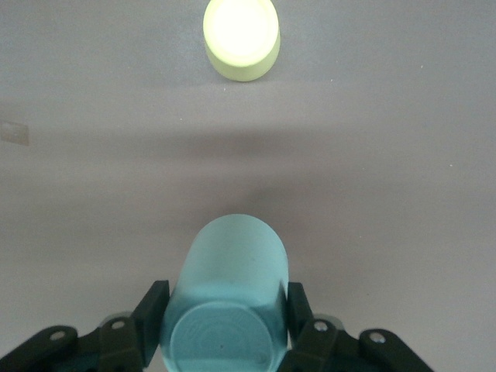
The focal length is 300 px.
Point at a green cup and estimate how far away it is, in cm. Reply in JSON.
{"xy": [225, 322], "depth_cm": 12.1}
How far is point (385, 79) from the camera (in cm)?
31.3
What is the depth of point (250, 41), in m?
0.226
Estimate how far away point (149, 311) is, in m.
0.124
